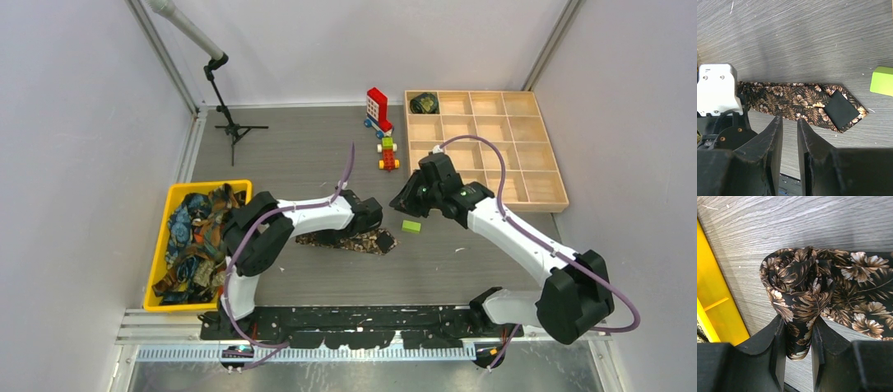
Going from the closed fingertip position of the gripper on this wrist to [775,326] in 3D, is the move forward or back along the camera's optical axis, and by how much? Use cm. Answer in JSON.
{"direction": "back", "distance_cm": 4.1}

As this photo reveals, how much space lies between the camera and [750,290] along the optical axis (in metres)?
0.245

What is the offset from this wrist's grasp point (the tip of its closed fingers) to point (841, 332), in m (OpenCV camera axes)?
(0.041, 0.017, 0.015)

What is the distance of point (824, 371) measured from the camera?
0.070m

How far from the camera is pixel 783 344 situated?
0.116m

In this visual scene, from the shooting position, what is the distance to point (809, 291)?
0.339 feet

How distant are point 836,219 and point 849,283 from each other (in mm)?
44

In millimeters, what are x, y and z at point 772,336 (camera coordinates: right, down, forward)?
(-12, 22, 93)

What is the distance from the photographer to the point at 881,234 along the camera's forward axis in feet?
0.341

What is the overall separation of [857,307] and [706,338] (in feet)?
0.817

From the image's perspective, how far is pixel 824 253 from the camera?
0.425 ft

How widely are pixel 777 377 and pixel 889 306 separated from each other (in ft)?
0.262

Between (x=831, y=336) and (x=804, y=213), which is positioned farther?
(x=804, y=213)

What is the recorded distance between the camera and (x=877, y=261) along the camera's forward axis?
0.105 metres

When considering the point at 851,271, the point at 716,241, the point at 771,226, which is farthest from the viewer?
the point at 716,241

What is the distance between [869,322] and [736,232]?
16.9cm

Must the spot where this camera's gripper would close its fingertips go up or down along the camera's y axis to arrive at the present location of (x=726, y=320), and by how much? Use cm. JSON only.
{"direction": "down", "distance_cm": 2.3}

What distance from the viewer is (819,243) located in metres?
0.136

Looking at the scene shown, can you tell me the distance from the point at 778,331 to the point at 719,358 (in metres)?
0.066

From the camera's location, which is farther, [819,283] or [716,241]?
[716,241]

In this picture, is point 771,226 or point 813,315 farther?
point 771,226

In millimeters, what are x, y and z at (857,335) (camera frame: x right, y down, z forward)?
(55, 36, 153)

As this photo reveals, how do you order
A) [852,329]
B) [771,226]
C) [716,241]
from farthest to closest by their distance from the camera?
[716,241]
[771,226]
[852,329]

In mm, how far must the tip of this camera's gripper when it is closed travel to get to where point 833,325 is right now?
41

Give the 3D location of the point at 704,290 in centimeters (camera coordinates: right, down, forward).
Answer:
(-12.9, -0.5, 25.5)

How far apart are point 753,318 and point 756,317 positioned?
0.012 metres

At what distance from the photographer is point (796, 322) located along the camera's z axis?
107 millimetres
